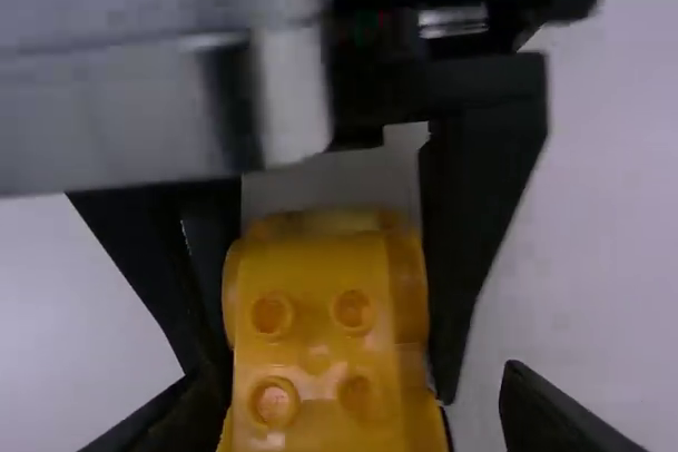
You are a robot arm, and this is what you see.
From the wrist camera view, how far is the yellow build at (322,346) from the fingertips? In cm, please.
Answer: Around 1.4 cm.
